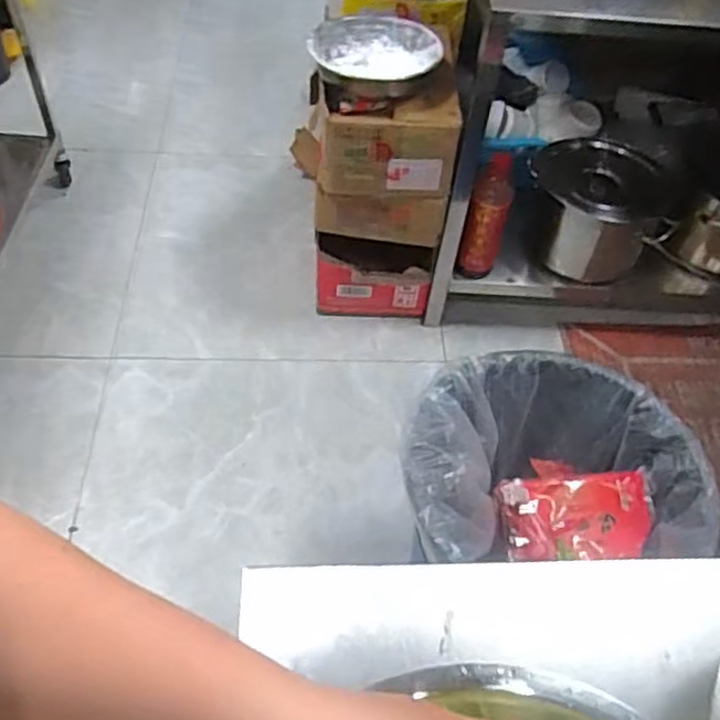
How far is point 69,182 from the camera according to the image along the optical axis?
2051 millimetres

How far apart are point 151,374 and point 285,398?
317 millimetres

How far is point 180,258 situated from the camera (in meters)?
1.89

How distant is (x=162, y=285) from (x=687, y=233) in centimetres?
130.0

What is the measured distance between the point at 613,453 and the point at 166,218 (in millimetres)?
1359

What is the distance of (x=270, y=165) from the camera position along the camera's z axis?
82.48 inches

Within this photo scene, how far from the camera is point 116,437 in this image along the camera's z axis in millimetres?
1569

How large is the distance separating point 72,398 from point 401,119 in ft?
3.13

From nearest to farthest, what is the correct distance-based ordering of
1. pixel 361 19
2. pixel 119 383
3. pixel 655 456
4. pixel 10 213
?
pixel 655 456 < pixel 361 19 < pixel 119 383 < pixel 10 213

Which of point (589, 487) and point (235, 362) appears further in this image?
point (235, 362)

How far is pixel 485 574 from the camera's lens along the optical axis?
0.58 m

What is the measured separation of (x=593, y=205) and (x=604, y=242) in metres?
0.10

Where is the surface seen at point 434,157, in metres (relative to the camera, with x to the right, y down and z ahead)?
(0.141, -0.384, 1.350)

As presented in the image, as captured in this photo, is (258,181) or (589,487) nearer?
(589,487)

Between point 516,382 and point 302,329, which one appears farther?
point 302,329

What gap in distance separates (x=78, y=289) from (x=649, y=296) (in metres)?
1.45

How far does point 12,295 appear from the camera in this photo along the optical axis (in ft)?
5.66

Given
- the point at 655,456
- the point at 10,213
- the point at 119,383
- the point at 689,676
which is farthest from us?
the point at 10,213

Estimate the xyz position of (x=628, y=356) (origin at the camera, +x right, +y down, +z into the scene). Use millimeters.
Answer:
(676, -10, 1791)

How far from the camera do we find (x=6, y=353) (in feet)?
5.47

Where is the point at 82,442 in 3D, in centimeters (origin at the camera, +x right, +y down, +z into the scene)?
(-60.7, 18.0, 155.8)

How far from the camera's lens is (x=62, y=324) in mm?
1715

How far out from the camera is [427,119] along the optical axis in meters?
1.38
